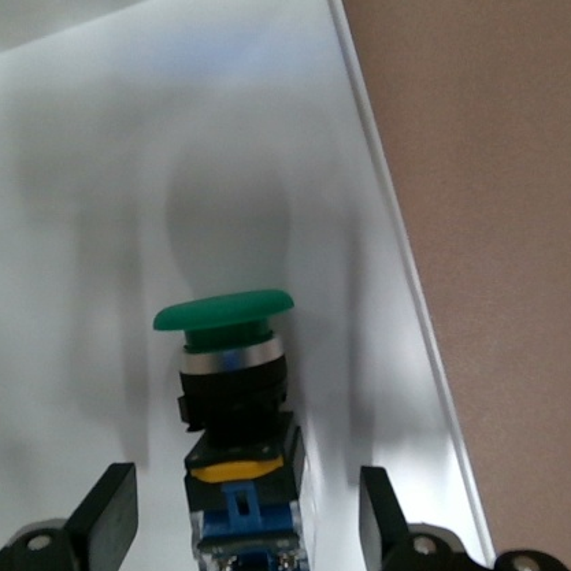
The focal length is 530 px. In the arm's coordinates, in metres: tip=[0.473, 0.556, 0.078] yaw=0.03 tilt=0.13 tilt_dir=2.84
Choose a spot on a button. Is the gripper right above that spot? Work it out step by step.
Button: pixel (232, 426)
Where the gripper would land: (251, 490)
Error right in the picture: about -0.001 m
Error up in the picture: about 0.027 m
Picture right, in the arm's axes = (cos(yaw), sin(yaw)) = (cos(0.03), sin(0.03)) = (1.000, 0.030)
Picture up, in the arm's axes = (-sin(yaw), cos(yaw)) = (-0.030, 1.000)
Move = error right * picture right + error up * picture up = -0.001 * (1.000, 0.030) + 0.027 * (-0.030, 1.000) = (-0.002, 0.027) m
Goal = tip + move = (0.473, 0.556) + (-0.002, 0.027) = (0.471, 0.583) m
Distance to move = sqrt((-0.002)^2 + 0.027^2) = 0.027 m
Lined up (within 0.02 m)? 0.027 >= 0.02, so no
